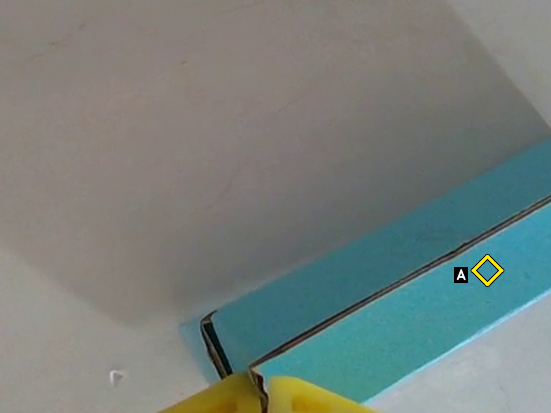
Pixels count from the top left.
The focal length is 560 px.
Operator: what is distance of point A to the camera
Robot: 0.106 meters.
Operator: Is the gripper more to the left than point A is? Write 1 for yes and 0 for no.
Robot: 1
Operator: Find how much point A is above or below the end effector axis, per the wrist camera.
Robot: Roughly 0.014 meters up.
